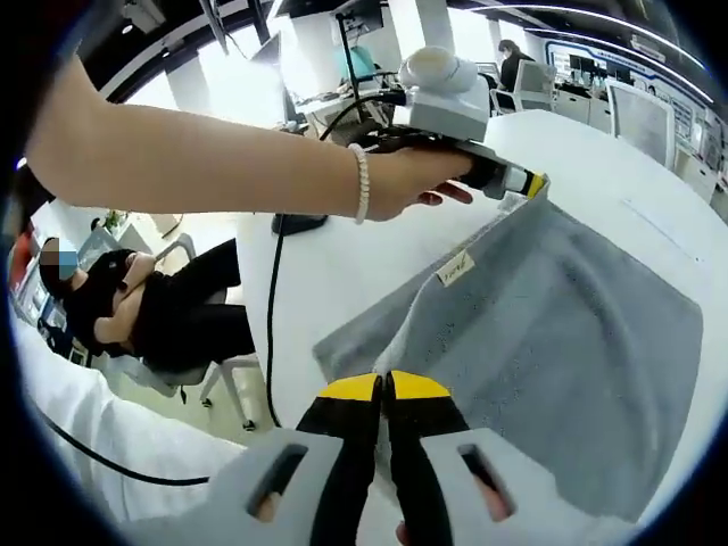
1. What's the difference between how far the spot at pixel [520, 283] is and how far the spot at pixel [514, 345] is from the camera?
3.0 cm farther.
2. Estimate the distance from the camera to the spot at pixel [495, 292].
18.8 cm from the camera.
3. does the camera sit more than 20 cm from the spot at pixel [238, 223]
yes
4. distance camera the spot at pixel [520, 374]
14.4 cm.
5. distance camera the spot at pixel [530, 350]
The depth is 15.3 cm.
6. What's the length of the vector from the spot at pixel [519, 134] to the spot at pixel [514, 345]?
Straight line: 58.8 cm.
7. Calculate the distance from the spot at pixel [520, 374] to the spot at pixel [530, 350].
Around 2.2 cm, point to point.
